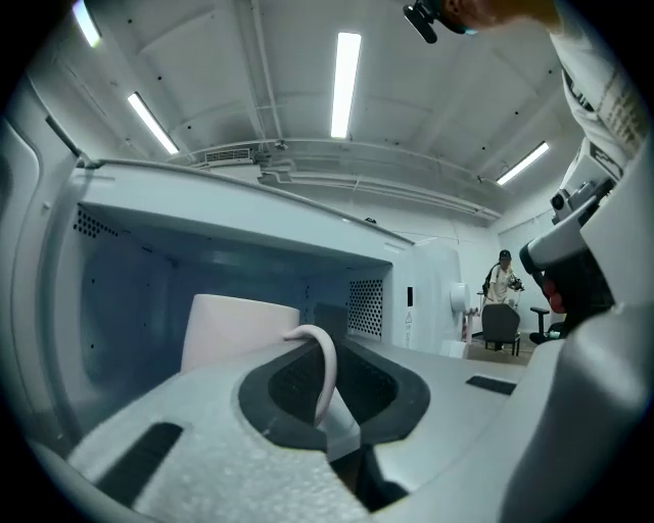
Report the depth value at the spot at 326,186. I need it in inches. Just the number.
120.1
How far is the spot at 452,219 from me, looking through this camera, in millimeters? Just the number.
3056
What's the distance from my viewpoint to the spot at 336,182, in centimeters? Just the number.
256.1
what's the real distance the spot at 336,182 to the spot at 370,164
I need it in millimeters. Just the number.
1060
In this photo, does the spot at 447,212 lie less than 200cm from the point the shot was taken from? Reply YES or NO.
NO
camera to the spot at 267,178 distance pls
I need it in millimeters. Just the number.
2770
